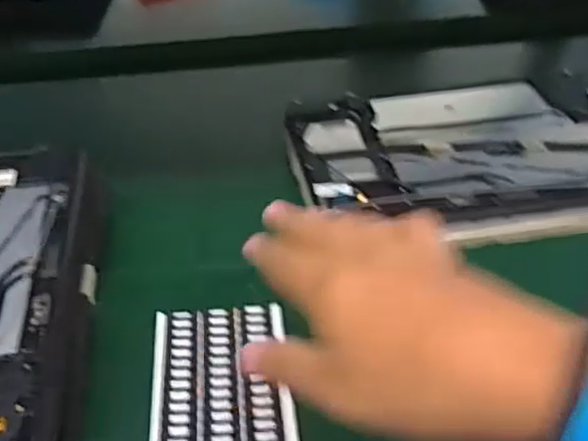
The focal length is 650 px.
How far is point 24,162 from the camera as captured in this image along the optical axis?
1.286 feet

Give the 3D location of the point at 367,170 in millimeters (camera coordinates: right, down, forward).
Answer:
(48, -34, 456)

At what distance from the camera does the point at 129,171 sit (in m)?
0.903

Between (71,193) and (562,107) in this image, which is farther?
(562,107)

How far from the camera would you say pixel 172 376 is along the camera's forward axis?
34.0cm

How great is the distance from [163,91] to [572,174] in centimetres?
61.3

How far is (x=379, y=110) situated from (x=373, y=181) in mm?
92

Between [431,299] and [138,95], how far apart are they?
75.4cm

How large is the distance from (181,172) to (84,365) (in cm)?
62.7

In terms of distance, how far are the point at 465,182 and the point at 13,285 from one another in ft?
0.944

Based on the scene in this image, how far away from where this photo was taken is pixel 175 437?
1.026 feet

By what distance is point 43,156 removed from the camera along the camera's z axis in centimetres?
39.9

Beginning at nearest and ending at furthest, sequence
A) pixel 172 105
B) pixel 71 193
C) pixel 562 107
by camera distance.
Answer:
pixel 71 193
pixel 562 107
pixel 172 105

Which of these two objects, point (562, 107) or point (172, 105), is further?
point (172, 105)

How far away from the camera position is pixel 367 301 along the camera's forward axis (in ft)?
0.700

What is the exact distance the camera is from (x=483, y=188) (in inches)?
17.24

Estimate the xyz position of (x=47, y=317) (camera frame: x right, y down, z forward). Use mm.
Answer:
(-120, 47, 304)

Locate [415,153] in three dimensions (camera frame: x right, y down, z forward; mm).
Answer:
(83, -47, 471)

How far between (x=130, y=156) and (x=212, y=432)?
646 millimetres

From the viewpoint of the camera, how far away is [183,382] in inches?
13.30

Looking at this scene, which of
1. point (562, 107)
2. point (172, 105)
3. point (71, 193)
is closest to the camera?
point (71, 193)

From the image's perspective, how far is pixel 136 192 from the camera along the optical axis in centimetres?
90.9
